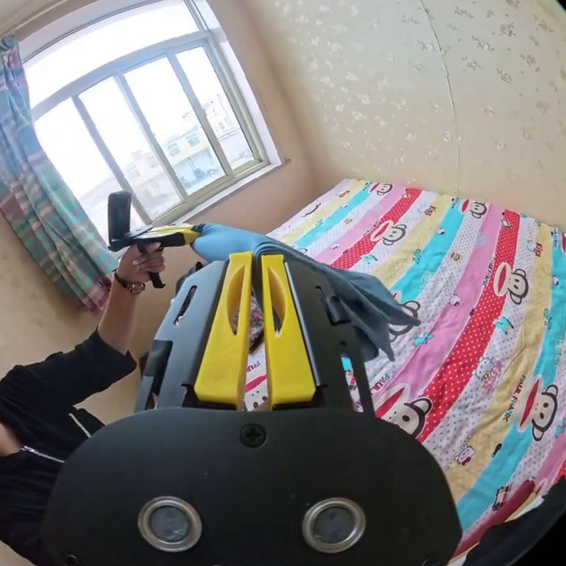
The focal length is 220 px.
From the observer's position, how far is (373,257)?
1.021m

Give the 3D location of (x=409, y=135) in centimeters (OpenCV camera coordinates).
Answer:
(81.0, -86.7, 107.9)

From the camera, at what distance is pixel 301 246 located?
4.197 ft

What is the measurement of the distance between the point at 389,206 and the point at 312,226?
50.5 cm

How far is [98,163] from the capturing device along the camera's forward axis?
1.089 m

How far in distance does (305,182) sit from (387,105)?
3.434 feet

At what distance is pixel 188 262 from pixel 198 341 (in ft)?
5.597

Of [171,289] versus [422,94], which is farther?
[171,289]

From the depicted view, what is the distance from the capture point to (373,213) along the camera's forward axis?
4.185 feet

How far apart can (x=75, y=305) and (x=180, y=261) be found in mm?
894

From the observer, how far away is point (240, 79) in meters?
1.327

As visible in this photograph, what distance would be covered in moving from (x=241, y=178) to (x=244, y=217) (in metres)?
0.341

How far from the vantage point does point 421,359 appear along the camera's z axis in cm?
63.8

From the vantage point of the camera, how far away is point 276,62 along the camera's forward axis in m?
1.288

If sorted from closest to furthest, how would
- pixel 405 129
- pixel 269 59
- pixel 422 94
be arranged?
pixel 422 94 < pixel 405 129 < pixel 269 59

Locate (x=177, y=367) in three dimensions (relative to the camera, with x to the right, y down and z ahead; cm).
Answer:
(-3.2, 2.8, 6.4)

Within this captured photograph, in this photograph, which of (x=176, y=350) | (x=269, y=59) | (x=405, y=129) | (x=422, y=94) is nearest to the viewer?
(x=176, y=350)

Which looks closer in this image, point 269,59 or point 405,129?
point 405,129

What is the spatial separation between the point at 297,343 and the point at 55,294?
5.752 feet

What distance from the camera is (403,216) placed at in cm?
115.2

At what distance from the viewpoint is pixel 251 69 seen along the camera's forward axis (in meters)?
1.280

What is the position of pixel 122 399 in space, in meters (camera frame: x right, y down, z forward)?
(-1.067, 0.842, 1.179)

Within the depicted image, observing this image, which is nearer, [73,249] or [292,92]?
[73,249]
